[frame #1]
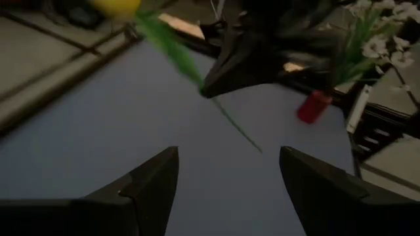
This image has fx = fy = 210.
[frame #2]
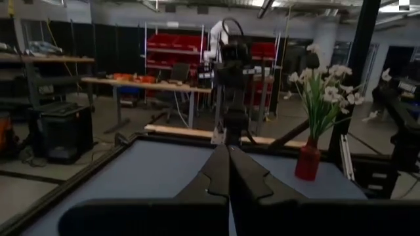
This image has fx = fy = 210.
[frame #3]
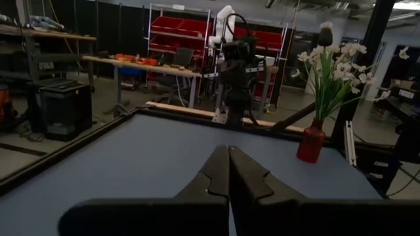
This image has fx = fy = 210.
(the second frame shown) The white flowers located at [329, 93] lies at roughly 49.6 centimeters from the camera.
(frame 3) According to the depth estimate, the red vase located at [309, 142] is 60.0 centimeters from the camera.
